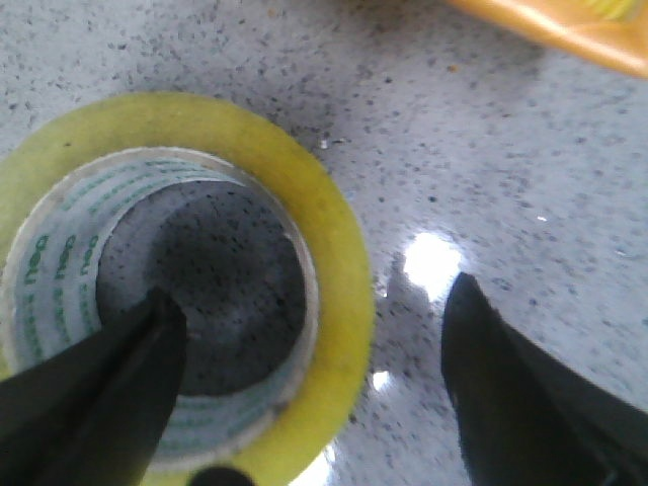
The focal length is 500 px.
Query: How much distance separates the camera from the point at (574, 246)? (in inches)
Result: 6.9
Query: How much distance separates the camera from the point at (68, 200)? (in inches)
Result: 5.4
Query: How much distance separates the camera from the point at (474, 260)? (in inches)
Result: 6.9
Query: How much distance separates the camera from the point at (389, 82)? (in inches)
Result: 7.0
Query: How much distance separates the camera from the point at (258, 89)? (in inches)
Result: 7.0
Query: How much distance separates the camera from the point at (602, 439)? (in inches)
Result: 2.6
